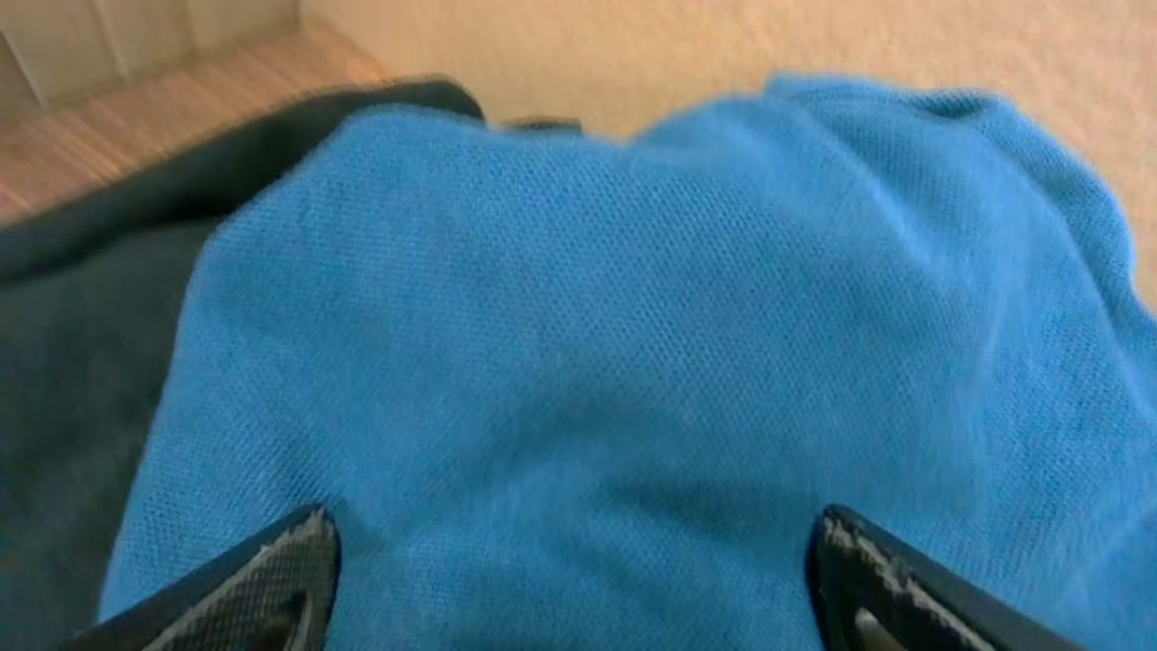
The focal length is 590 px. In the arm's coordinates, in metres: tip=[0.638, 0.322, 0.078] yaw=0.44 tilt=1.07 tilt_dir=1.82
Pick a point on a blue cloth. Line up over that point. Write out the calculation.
Blue cloth: pixel (631, 362)
Spot straight below the gripper: (574, 534)
Error right in the picture ≈ 0.001 m
Error up in the picture ≈ 0.021 m
Picture right, in the arm's axes = (cos(yaw), sin(yaw)) = (cos(0.44), sin(0.44)) = (0.905, 0.426)
Picture up, in the arm's axes = (-sin(yaw), cos(yaw)) = (-0.426, 0.905)
Move = error right × picture right + error up × picture up = 0.001 × (0.905, 0.426) + 0.021 × (-0.426, 0.905) = (-0.008, 0.019) m
Target = tip + move = (0.638, 0.322) + (-0.008, 0.019) = (0.630, 0.341) m
Distance to move = √((-0.008)² + 0.019²) = 0.021 m
Lined up to begin with (within 0.02 m)? 0.021 ≥ 0.02, so no
